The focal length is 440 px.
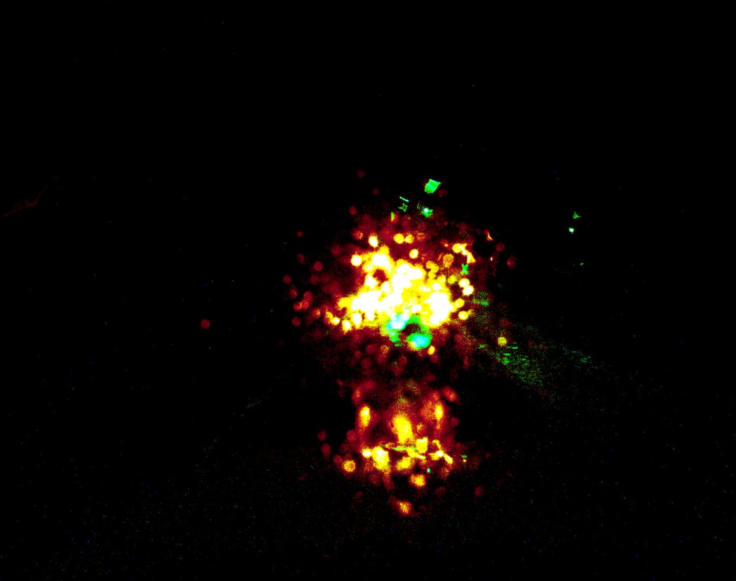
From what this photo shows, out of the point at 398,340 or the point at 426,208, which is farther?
the point at 426,208

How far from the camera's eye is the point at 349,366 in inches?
300

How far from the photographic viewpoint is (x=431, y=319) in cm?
810

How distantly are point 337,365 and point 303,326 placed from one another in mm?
6546

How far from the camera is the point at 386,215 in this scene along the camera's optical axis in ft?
178

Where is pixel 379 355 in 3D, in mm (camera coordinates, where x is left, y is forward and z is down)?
(-205, 8138, 1182)

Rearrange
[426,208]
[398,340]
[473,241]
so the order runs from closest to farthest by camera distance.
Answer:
[398,340]
[473,241]
[426,208]

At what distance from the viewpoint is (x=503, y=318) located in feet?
43.5

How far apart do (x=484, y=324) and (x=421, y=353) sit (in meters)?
4.34

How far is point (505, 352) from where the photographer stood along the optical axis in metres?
7.93

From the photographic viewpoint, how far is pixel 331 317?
16.9 metres

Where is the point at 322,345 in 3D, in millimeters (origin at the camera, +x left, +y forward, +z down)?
(1008, 9817, 1213)

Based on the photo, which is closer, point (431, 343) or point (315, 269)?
point (431, 343)

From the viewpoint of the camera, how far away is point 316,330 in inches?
512

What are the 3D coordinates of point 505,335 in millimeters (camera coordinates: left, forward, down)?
(-3196, 10127, 1023)

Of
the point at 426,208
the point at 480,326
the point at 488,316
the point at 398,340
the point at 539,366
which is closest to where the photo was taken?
the point at 539,366

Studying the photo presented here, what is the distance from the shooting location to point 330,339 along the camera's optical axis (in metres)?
10.6

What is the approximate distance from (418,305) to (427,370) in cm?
117

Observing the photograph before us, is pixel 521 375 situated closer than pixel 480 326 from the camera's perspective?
Yes

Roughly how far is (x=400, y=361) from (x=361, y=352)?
0.93 meters

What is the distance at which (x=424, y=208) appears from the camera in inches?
2090

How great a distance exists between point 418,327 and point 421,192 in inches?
1959

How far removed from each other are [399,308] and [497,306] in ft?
26.8
